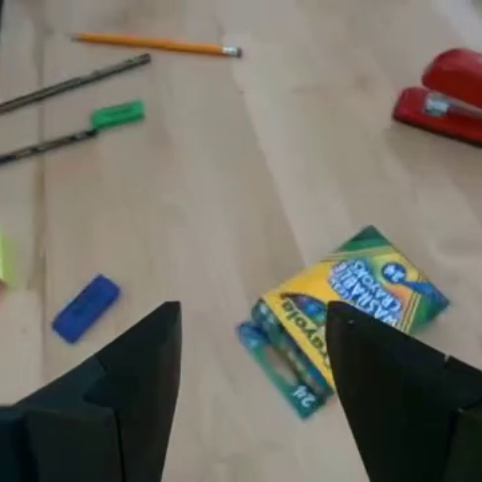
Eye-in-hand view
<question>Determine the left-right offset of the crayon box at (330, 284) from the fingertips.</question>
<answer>right by 6.6 centimeters</answer>
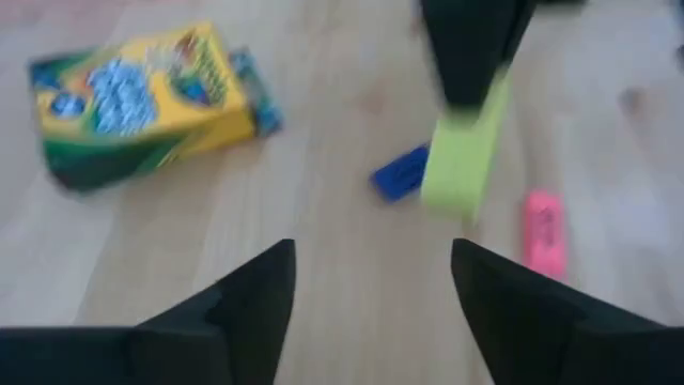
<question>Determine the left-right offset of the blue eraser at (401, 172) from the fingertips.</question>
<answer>right by 2.3 centimeters</answer>
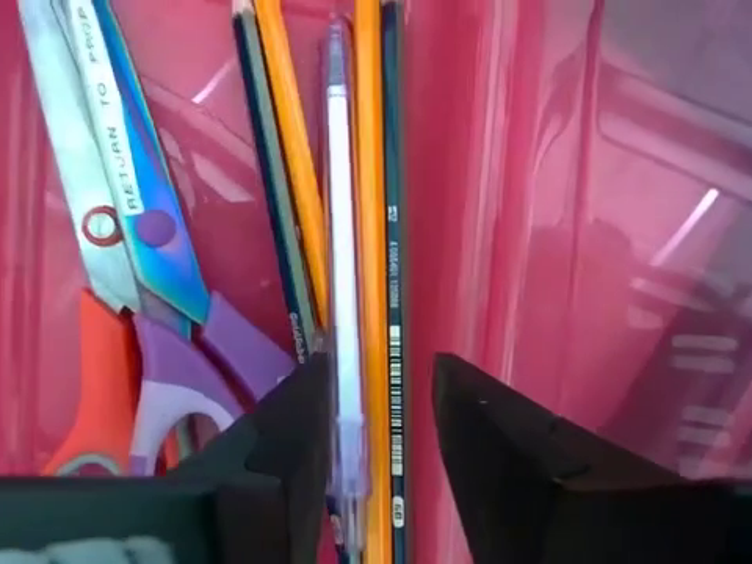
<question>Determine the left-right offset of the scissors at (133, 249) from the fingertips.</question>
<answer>left by 6.2 centimeters</answer>
